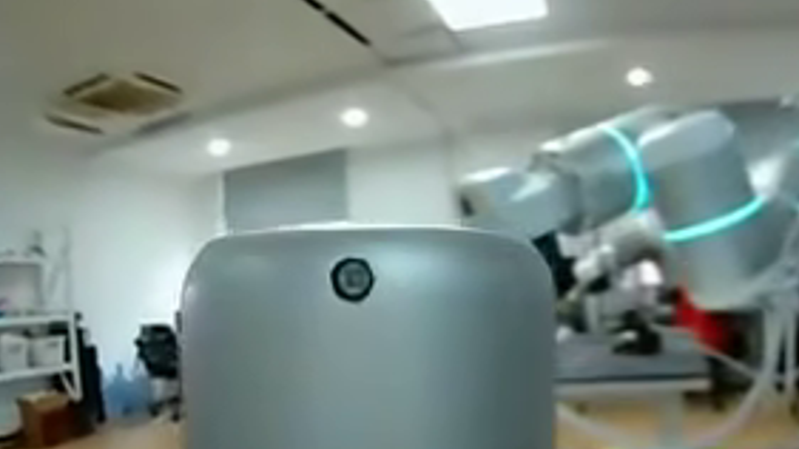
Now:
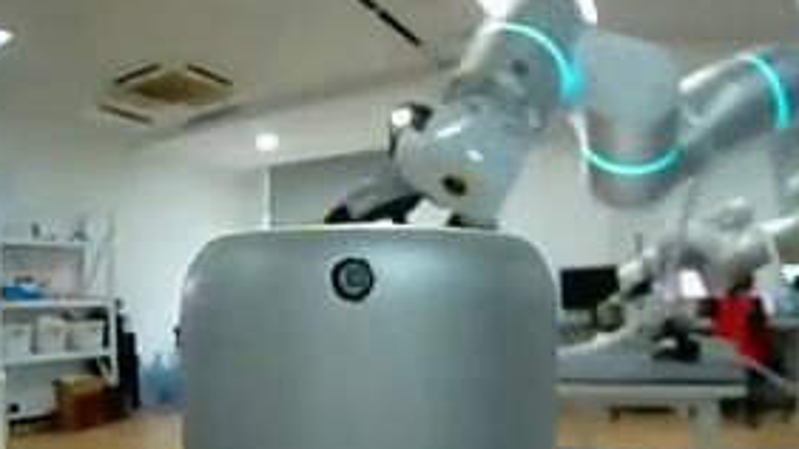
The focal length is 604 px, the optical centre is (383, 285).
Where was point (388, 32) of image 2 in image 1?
[335, 33]
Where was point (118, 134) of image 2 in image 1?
[69, 146]
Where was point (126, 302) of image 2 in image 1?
[86, 315]
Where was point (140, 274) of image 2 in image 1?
[98, 286]
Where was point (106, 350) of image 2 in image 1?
[68, 365]
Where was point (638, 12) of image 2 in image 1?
[587, 4]
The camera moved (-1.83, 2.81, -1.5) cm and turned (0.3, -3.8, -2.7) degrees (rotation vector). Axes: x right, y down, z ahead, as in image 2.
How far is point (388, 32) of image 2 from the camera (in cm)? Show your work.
Match in image 1: (335, 33)
Lens distortion: too large to triangulate
Estimated depth ≈ 356.0 cm
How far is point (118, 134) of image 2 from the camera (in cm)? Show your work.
Match in image 1: (69, 146)
Lens distortion: too large to triangulate
Estimated depth ≈ 503.8 cm
